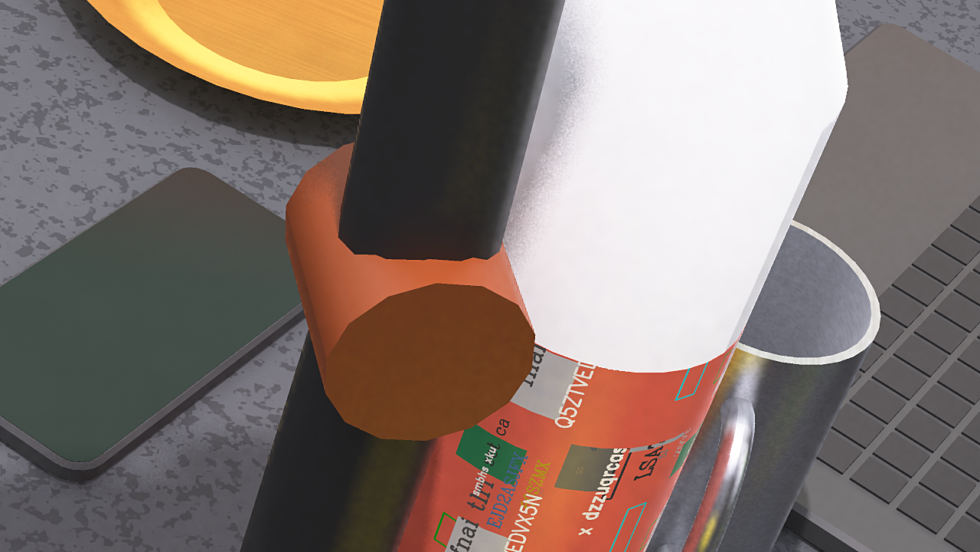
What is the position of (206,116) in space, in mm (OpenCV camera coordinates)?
(-107, -60, 992)

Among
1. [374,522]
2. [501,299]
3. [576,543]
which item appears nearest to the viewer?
[501,299]

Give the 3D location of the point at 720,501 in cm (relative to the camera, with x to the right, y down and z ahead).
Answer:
(6.8, 6.6, 77.5)

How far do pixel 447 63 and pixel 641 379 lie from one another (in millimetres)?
142

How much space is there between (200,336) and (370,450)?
0.234m

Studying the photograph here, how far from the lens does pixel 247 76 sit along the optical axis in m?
1.001

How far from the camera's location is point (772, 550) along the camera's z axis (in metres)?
0.893

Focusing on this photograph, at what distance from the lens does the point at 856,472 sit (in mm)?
916

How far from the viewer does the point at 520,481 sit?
0.719m

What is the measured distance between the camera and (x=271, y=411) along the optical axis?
2.877ft

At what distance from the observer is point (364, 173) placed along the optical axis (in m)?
0.618

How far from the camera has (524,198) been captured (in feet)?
2.213

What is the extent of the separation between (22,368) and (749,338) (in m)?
0.236

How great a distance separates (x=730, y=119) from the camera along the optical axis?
64.6 cm

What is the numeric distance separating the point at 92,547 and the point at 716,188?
25.6cm

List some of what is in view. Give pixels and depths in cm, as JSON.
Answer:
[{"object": "phone", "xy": [138, 320], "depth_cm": 88.0}]

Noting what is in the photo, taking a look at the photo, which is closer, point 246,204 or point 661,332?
point 661,332

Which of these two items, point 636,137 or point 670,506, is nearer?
point 636,137
